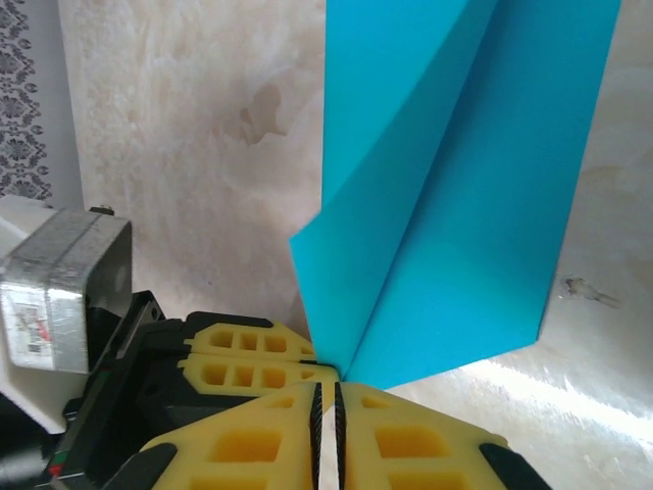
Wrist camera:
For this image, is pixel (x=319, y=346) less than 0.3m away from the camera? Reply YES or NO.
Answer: YES
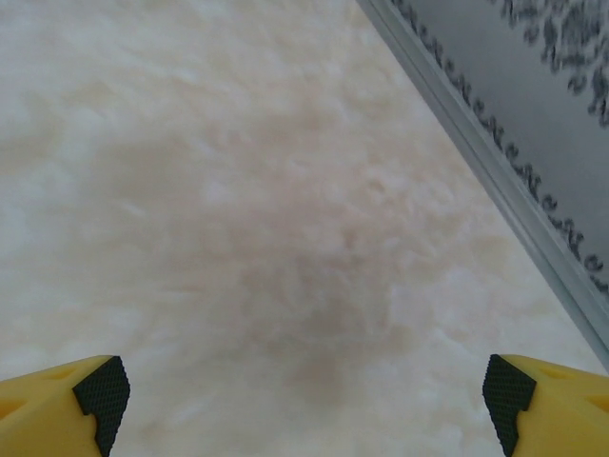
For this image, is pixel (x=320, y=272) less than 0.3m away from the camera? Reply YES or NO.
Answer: YES
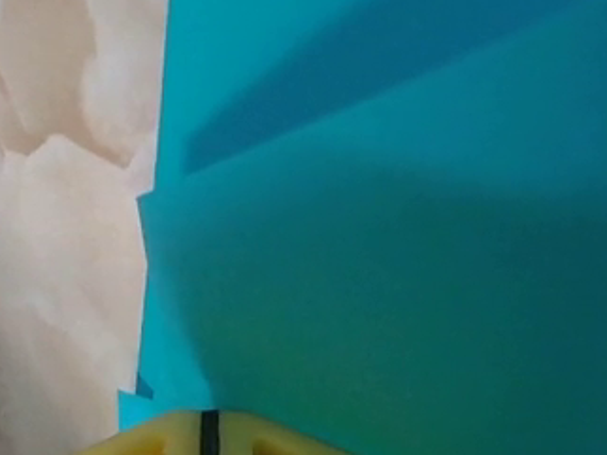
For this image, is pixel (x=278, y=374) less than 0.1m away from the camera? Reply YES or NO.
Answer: YES
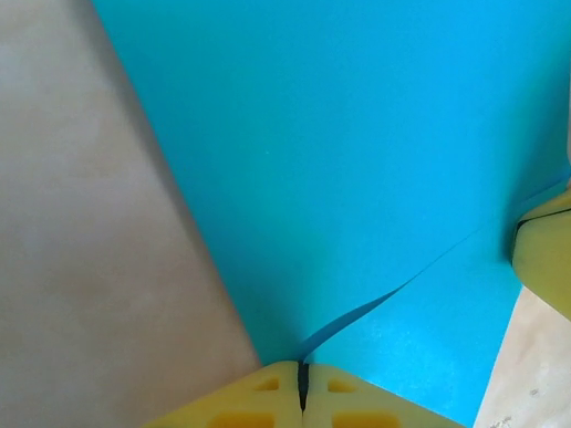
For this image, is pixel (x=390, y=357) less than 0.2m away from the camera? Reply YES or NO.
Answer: YES
